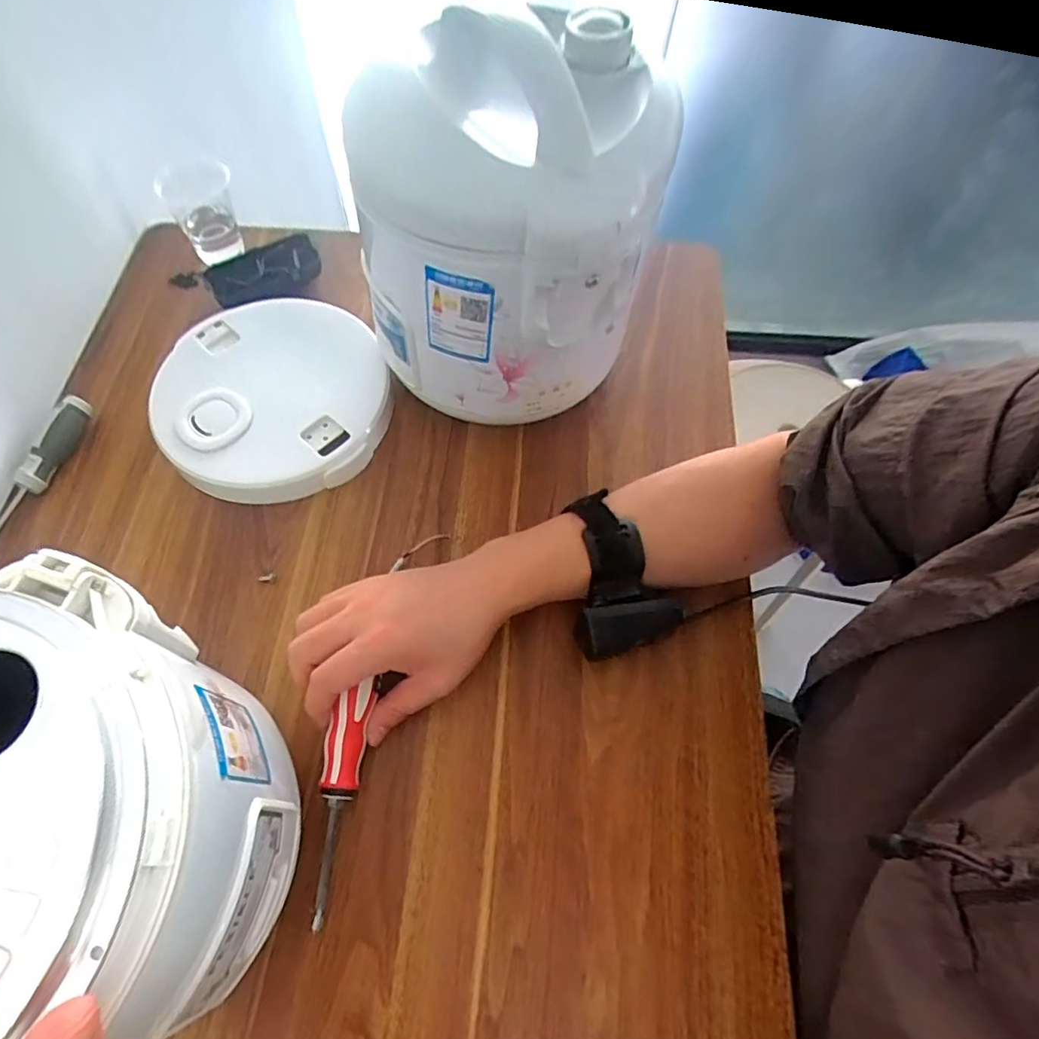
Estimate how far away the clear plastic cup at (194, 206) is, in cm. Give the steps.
Edge pixels: (186, 161), (220, 263)
Physical size parallel to the image plane ≈ 11.2 cm
Apparent size = sqrt((220 - 186)^2 + (263 - 161)^2) = 108 px
Focal length ≈ 570 px
Depth = focal length * physical size / apparent size = 570 * 11.2 / 108 = 59.1 cm
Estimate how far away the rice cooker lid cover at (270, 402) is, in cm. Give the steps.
Edge pixels: (147, 402), (392, 402)
Physical size parallel to the image plane ≈ 21.5 cm
Apparent size = 392 - 147 = 245 px
Depth = focal length * physical size / apparent size = 570 * 21.5 / 245 = 50.0 cm
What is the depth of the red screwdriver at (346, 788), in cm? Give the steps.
Edge pixels: (391, 671), (311, 931)
Physical size parallel to the image plane ≈ 17.1 cm
Apparent size = sqrt((391 - 311)^2 + (931 - 671)^2) = 272 px
Depth = focal length * physical size / apparent size = 570 * 17.1 / 272 = 35.8 cm
